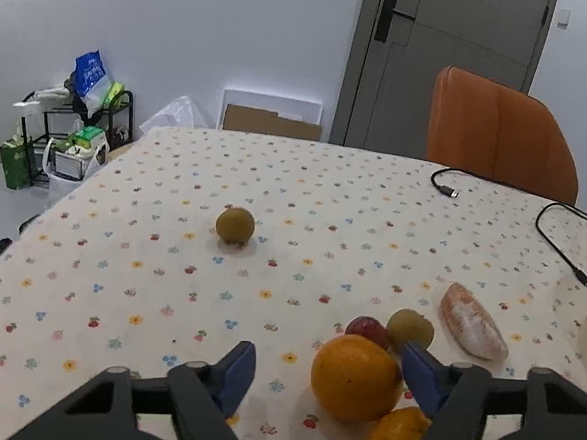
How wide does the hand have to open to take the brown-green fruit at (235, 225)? Approximately 2.8 cm.
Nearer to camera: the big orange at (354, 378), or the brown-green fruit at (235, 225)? The big orange.
